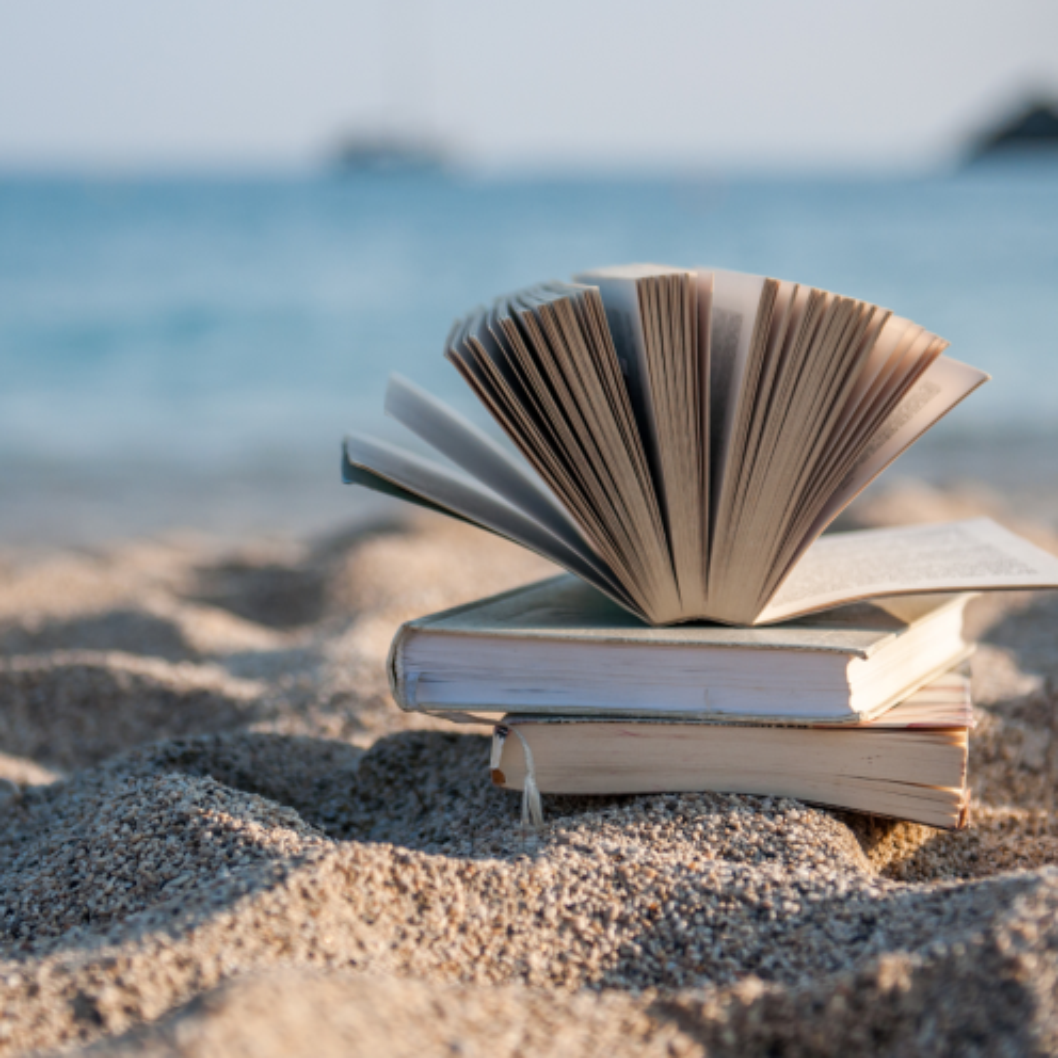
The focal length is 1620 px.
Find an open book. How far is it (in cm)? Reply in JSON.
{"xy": [677, 431], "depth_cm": 45.3}
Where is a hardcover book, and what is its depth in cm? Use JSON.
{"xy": [672, 662], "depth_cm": 46.4}
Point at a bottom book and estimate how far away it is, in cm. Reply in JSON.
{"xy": [762, 756], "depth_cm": 47.0}
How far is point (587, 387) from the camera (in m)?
0.453
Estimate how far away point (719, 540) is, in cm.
45.9
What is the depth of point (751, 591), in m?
0.466
